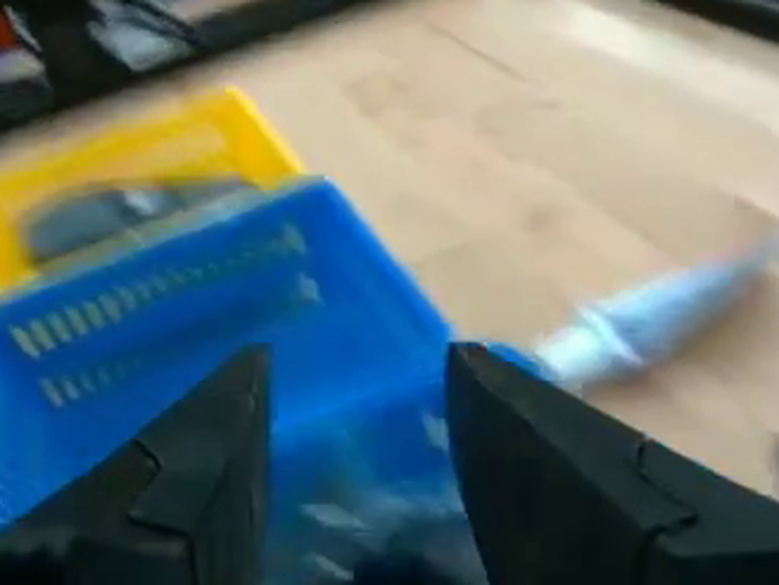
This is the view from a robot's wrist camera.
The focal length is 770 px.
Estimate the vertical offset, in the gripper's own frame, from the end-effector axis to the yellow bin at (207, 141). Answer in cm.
Down 3.5 centimeters.
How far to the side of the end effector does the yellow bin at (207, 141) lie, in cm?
Left 4.9 centimeters.
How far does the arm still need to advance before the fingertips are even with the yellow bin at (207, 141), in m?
0.293 meters.
